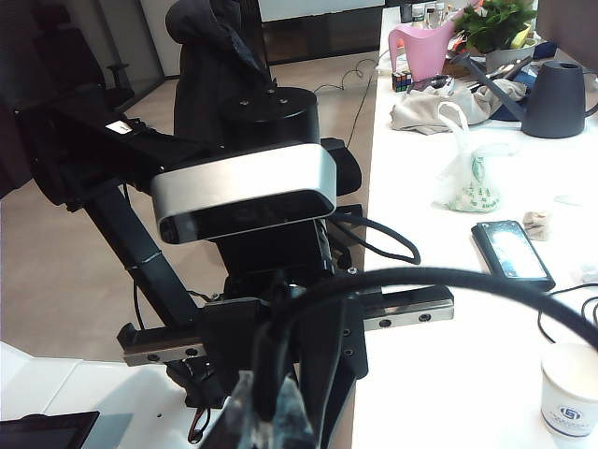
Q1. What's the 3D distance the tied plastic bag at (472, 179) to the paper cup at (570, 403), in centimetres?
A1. I'd say 51.1 cm.

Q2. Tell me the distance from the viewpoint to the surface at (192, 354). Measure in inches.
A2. 9.1 in or so.

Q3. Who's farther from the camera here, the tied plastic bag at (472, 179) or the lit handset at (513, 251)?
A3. The tied plastic bag is deeper.

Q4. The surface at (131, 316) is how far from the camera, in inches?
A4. The surface at (131, 316) sits about 76.8 in away.

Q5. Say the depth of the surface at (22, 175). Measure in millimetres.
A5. Around 3369 mm.

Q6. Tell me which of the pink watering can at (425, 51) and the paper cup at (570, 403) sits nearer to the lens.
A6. The paper cup is closer.

